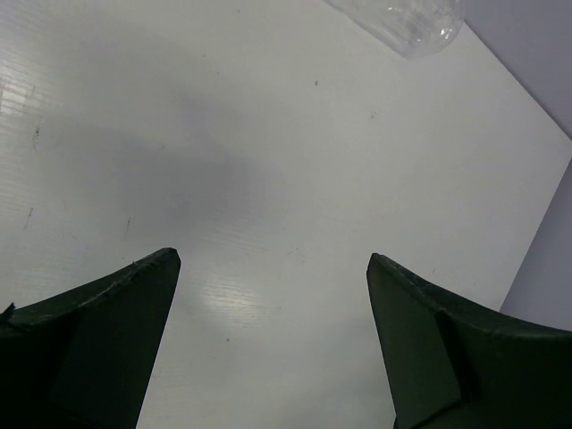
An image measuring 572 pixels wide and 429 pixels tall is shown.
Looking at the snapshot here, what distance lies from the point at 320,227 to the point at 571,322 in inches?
22.76

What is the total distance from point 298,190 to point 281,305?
127 millimetres

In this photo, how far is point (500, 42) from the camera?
0.419 m

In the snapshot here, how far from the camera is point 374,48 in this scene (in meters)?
0.340

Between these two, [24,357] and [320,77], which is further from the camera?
[320,77]

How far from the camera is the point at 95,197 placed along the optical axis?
25.2 centimetres

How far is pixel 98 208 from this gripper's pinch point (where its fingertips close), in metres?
0.171

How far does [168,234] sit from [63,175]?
0.087 meters

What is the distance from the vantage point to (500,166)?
527 millimetres

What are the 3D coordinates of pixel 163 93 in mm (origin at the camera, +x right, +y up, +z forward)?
(-90, 91, 254)

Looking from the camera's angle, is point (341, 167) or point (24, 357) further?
point (341, 167)

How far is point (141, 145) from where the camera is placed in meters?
0.258

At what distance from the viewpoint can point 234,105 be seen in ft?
0.936

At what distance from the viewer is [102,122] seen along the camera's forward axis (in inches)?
9.45

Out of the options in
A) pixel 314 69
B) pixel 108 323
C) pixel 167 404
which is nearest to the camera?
pixel 108 323

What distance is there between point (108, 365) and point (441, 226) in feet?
1.577

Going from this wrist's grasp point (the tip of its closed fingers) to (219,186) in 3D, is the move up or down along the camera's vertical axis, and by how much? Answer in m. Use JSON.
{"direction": "up", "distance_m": 0.043}

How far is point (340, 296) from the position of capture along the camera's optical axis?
42.5 cm

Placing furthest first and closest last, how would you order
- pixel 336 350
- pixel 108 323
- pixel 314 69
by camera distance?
pixel 336 350
pixel 314 69
pixel 108 323

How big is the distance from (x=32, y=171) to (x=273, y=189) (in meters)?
0.184

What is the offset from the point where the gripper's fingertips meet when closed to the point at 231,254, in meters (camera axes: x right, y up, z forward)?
(-0.044, -0.017, 0.177)

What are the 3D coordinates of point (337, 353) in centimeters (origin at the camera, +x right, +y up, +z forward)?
(6.7, -17.7, 45.6)

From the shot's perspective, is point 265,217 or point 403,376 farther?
point 265,217

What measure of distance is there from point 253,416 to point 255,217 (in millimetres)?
249

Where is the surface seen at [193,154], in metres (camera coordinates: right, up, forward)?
(-0.074, 0.051, 0.280)

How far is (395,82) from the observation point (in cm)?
36.8

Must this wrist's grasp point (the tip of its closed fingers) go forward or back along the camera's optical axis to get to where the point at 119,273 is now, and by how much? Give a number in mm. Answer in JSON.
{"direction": "back", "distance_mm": 37}
